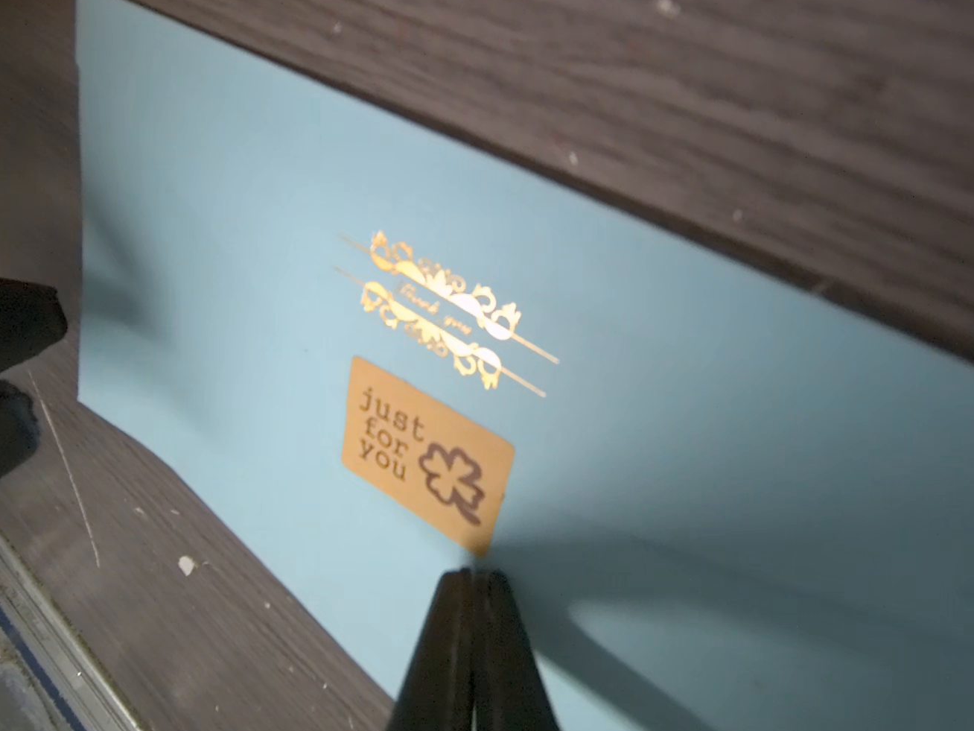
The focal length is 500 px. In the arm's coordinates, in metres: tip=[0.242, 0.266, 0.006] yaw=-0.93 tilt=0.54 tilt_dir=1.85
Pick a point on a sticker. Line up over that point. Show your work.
Sticker: pixel (418, 451)
Spot straight below the gripper: (493, 595)
Gap right in the picture ≈ -0.013 m
Gap up in the picture ≈ 0.027 m
Picture right, in the arm's axes = (cos(yaw), sin(yaw)) = (cos(-0.93), sin(-0.93)) = (0.598, -0.802)
Picture up, in the arm's axes = (-sin(yaw), cos(yaw)) = (0.802, 0.598)
Move = gap right × picture right + gap up × picture up = -0.013 × (0.598, -0.802) + 0.027 × (0.802, 0.598) = (0.014, 0.027) m
Target = tip + move = (0.242, 0.266) + (0.014, 0.027) = (0.256, 0.293) m
Length of the move = √(0.014² + 0.027²) = 0.030 m
Already lined up (within 0.02 m)? 0.030 ≥ 0.02, so no
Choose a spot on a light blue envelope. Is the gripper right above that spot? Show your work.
Light blue envelope: pixel (826, 544)
Spot straight below the gripper: (493, 595)
Gap right in the picture ≈ 0.047 m
Gap up in the picture ≈ 0.033 m
Picture right, in the arm's axes = (cos(yaw), sin(yaw)) = (cos(-0.93), sin(-0.93)) = (0.598, -0.802)
Picture up, in the arm's axes = (-sin(yaw), cos(yaw)) = (0.802, 0.598)
Move = gap right × picture right + gap up × picture up = 0.047 × (0.598, -0.802) + 0.033 × (0.802, 0.598) = (0.055, -0.018) m
Target = tip + move = (0.242, 0.266) + (0.055, -0.018) = (0.297, 0.248) m
Length of the move = √(0.055² + (-0.018)²) = 0.058 m
Lined up (within 0.02 m)? 0.058 ≥ 0.02, so no
